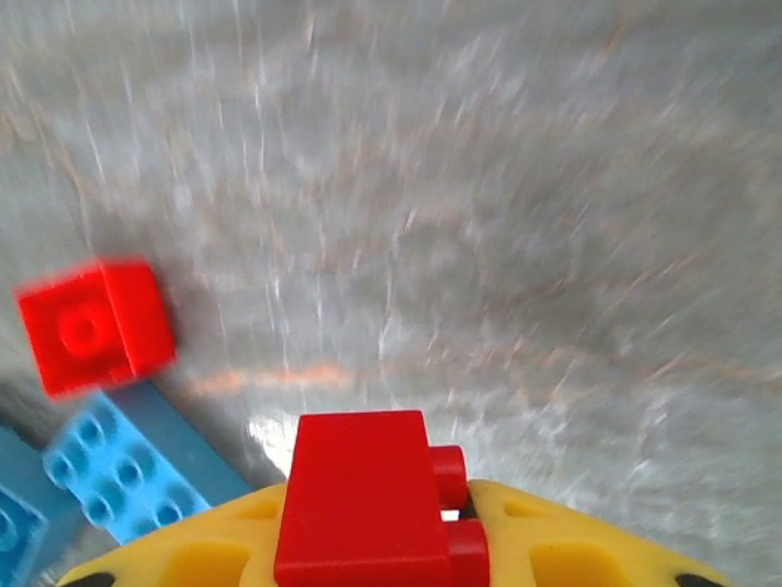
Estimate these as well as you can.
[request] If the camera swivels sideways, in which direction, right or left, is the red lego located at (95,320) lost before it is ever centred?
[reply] Right.
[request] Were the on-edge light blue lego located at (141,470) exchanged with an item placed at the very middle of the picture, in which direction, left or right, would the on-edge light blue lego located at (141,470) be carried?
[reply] Right.
